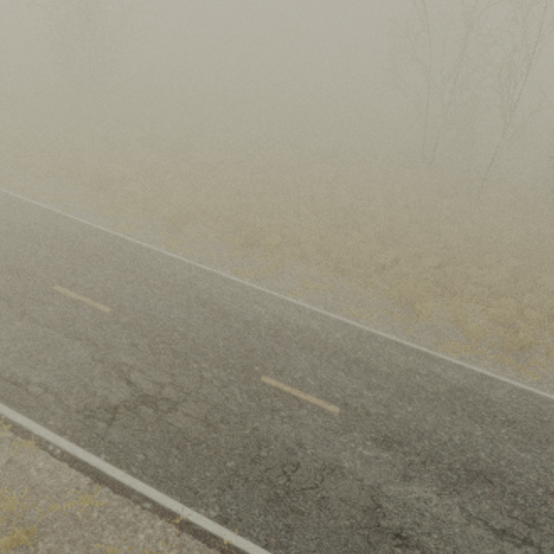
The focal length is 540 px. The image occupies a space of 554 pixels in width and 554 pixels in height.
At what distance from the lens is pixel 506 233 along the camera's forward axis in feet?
70.9

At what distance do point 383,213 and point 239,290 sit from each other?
356 inches

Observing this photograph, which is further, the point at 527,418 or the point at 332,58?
the point at 332,58

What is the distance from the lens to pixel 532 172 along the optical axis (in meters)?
29.8

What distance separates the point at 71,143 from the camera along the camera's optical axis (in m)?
23.5

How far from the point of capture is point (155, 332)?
39.7 ft

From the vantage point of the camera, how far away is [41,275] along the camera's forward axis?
13.5 meters

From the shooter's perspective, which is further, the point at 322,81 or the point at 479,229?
the point at 322,81

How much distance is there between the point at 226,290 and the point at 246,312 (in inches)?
46.2

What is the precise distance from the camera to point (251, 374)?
11.3m

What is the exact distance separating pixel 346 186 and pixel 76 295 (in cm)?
1355

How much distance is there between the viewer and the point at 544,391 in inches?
510

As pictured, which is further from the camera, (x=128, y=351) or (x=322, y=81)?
(x=322, y=81)

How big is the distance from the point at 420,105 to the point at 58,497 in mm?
26855

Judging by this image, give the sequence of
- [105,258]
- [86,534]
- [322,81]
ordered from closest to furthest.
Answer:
[86,534]
[105,258]
[322,81]

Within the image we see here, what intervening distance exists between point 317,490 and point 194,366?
383 cm

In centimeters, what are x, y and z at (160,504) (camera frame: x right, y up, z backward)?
(-189, -368, -824)

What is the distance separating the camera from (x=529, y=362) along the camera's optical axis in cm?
1389

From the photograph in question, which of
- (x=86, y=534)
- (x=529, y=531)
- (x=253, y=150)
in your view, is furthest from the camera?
(x=253, y=150)

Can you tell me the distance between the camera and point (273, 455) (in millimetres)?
9432

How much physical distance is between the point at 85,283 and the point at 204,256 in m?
4.05

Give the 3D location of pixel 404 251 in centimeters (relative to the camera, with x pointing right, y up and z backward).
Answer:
(420, 74, -1846)
